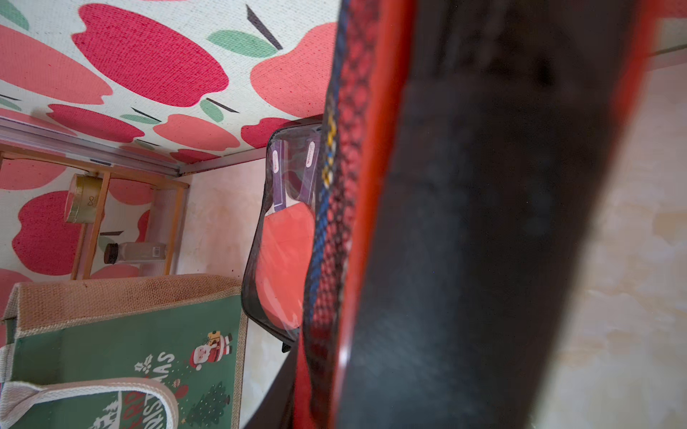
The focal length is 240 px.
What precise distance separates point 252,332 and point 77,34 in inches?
16.22

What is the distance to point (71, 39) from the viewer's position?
0.265 m

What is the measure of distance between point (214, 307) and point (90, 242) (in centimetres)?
34.0

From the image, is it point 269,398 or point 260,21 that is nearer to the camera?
point 269,398

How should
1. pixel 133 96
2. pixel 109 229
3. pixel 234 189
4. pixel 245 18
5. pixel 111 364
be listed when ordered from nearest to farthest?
pixel 245 18, pixel 111 364, pixel 133 96, pixel 234 189, pixel 109 229

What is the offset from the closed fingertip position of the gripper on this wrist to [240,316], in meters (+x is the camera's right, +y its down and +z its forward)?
(-0.171, 0.116, 0.303)

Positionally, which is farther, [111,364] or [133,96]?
[133,96]

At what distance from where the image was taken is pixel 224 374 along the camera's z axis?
1.240ft

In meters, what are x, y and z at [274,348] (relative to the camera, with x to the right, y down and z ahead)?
(-0.104, 0.194, 0.359)

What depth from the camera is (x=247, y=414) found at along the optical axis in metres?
0.371

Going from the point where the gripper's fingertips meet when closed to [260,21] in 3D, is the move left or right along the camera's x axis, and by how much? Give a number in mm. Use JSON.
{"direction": "left", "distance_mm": 77}

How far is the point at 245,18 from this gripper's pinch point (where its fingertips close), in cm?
25.9

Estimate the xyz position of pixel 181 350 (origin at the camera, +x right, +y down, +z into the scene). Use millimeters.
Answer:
(-223, 181, 330)

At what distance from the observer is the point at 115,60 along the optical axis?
29.1cm

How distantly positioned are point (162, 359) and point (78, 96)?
0.404 meters

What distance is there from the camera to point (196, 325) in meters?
0.346

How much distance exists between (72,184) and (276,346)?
543 millimetres

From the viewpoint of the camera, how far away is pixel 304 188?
0.336m

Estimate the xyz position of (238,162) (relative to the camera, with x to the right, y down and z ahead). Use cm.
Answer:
(-22.2, -9.1, 50.6)

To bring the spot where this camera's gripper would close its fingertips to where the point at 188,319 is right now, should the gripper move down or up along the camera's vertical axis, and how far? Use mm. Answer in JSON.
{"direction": "down", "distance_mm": 93}

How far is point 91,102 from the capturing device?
0.396 metres

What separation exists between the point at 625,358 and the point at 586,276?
51 mm

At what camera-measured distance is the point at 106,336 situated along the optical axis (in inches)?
10.81

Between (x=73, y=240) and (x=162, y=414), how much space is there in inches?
21.46

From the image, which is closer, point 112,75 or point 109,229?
point 112,75

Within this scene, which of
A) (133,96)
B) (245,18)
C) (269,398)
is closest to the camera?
(269,398)

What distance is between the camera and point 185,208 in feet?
2.028
